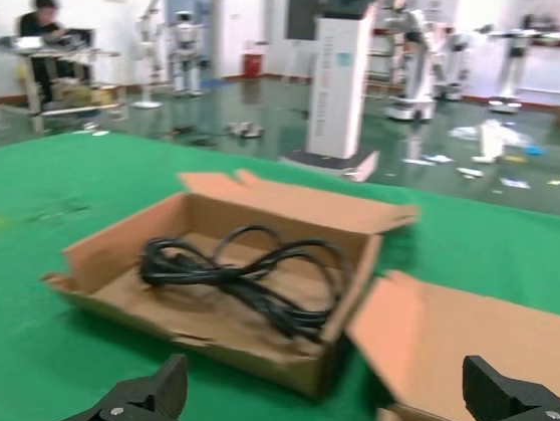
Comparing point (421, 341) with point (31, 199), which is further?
point (31, 199)

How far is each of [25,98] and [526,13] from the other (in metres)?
6.860

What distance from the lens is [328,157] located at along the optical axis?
103.57 inches

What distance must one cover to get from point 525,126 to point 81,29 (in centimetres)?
589.0

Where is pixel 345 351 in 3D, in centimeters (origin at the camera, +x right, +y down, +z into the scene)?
(5.6, 12.0, 33.5)

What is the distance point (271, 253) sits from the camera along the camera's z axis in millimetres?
354

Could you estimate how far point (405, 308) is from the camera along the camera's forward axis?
0.343m

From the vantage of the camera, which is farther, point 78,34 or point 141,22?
point 141,22

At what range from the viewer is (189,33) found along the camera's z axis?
600.4 centimetres

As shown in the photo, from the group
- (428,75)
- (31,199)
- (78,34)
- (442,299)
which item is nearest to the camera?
(442,299)

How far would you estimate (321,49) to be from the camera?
2.410 meters

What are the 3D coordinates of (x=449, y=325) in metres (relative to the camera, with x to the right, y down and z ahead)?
(0.147, 0.100, 0.338)

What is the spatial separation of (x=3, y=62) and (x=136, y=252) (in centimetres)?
511.8

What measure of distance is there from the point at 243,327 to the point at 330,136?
2.333 meters

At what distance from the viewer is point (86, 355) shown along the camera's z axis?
0.319m

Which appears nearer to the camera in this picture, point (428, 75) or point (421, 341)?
point (421, 341)

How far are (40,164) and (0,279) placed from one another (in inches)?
15.48

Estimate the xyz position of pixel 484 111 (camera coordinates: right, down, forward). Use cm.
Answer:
(317.9, -154.7, 593.3)

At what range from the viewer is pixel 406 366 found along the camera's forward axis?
26.4 cm

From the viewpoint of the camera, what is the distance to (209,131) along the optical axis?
14.504 ft

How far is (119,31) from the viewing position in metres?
5.324

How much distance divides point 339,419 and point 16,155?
0.774m

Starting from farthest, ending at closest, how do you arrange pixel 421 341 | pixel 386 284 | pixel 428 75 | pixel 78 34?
pixel 428 75 > pixel 78 34 > pixel 386 284 > pixel 421 341
